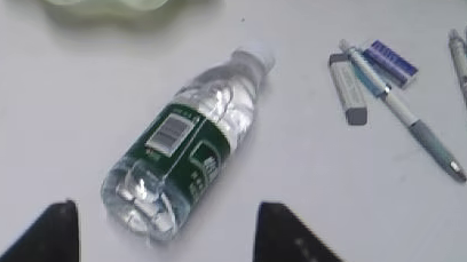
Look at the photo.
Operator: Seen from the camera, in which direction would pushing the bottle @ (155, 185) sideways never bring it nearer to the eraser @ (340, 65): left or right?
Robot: left
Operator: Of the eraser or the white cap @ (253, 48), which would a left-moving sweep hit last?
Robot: the white cap
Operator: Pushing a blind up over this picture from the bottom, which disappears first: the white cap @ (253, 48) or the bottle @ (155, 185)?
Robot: the bottle
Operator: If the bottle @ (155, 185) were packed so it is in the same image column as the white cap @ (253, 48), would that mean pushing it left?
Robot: no
